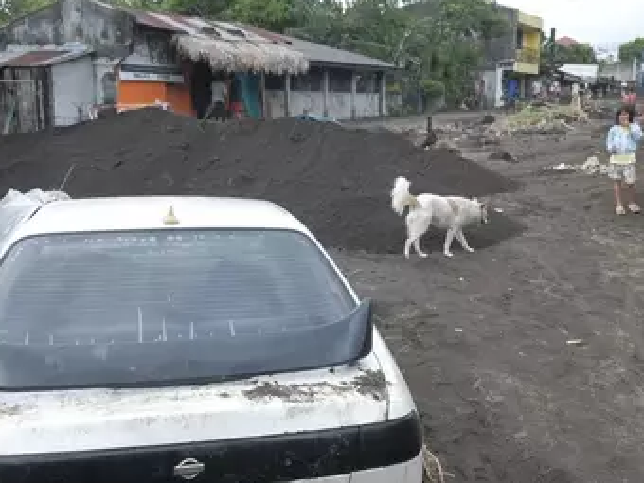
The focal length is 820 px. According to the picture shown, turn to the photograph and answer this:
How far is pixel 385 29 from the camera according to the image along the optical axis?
4512cm

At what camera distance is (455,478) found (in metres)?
3.90

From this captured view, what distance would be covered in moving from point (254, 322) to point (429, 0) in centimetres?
5639

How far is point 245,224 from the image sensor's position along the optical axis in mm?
3578

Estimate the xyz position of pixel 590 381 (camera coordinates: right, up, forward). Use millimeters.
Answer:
(1764, -921, 5283)

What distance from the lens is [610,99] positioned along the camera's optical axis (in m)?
59.9

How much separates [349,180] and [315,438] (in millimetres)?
10386

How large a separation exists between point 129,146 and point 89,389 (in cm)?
1480

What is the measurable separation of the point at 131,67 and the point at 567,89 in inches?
1987

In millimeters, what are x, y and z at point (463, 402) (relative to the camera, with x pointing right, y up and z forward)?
(865, -985, 4959)

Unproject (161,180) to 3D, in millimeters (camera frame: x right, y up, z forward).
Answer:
(-2841, 1076, 14956)

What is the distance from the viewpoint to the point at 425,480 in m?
3.18

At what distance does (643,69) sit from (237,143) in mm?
72384

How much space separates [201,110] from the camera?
30.0m

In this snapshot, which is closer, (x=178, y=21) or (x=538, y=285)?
(x=538, y=285)

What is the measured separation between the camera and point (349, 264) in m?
9.23

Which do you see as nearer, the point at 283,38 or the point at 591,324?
the point at 591,324

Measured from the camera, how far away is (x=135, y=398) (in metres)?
2.71

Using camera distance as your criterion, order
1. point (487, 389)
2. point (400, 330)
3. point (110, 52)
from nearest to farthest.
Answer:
point (487, 389), point (400, 330), point (110, 52)

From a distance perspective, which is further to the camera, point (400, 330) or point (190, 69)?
point (190, 69)

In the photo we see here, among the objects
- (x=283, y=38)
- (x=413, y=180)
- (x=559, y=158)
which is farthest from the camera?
(x=283, y=38)

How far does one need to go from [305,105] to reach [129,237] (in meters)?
32.2

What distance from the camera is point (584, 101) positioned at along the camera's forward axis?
4197 centimetres
